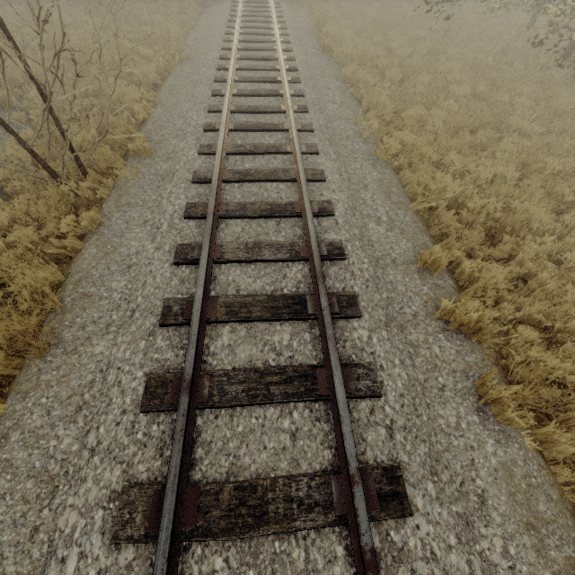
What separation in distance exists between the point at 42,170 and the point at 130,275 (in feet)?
14.4

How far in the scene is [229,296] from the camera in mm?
3740

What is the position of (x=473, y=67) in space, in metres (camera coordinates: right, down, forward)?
(6.85, -8.11, 10.62)

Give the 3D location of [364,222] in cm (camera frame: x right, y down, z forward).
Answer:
(134, -113, 500)

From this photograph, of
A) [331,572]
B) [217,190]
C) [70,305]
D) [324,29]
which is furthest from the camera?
[324,29]

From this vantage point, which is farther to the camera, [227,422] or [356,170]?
[356,170]

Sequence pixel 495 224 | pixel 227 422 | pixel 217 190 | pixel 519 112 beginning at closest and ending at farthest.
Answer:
pixel 227 422
pixel 217 190
pixel 495 224
pixel 519 112

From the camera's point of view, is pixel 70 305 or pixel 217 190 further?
pixel 217 190

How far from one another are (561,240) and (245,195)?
598 cm

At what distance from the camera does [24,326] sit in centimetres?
319

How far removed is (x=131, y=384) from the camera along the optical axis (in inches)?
122

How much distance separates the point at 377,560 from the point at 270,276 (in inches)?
121

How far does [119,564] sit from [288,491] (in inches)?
55.5

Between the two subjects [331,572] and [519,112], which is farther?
[519,112]

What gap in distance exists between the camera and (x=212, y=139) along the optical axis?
6281 mm

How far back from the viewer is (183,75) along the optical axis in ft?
29.4

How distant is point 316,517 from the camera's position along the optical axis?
7.95ft

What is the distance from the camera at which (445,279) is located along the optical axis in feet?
14.4

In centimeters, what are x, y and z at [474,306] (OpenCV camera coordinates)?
(233, 24, 357)

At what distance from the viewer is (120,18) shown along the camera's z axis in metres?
12.6

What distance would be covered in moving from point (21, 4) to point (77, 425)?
2151 cm

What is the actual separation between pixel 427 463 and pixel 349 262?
2569 millimetres

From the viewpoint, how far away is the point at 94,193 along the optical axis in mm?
5539
